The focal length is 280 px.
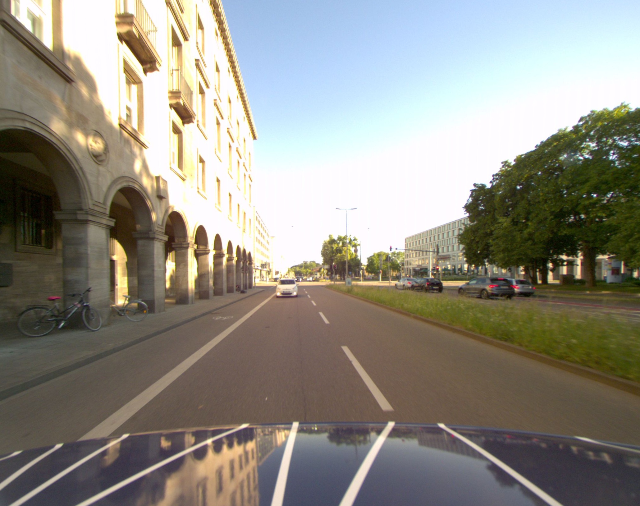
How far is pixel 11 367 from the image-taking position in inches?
175

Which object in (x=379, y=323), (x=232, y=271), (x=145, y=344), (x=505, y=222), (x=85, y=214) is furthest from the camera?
(x=505, y=222)

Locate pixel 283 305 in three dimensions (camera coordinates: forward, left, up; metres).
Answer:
(16.12, 2.19, -3.09)

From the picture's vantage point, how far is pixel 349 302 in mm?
17511

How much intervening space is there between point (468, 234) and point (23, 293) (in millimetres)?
40110

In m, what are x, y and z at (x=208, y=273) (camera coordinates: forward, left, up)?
(17.92, 7.43, -1.38)

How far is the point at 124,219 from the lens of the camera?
568 inches

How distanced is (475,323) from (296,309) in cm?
864

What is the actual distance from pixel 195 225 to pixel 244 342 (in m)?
10.6

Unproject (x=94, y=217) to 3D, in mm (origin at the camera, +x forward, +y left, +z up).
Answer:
(7615, 6403, 992)

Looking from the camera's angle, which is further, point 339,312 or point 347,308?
point 347,308

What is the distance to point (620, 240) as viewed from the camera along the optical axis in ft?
62.9

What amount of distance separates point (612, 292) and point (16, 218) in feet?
127

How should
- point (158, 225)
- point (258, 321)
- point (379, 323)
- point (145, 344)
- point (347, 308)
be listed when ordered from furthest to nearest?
point (347, 308) → point (158, 225) → point (258, 321) → point (379, 323) → point (145, 344)

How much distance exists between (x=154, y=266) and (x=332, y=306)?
886 cm

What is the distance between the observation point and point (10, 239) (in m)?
8.29

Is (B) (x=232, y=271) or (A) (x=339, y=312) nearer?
(A) (x=339, y=312)

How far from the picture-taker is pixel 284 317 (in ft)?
37.4

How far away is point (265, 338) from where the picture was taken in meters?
7.42

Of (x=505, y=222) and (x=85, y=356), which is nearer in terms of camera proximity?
(x=85, y=356)

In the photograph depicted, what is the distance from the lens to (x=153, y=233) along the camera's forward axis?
1090cm

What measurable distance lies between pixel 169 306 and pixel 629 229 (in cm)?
2690

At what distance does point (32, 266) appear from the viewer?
8.97m
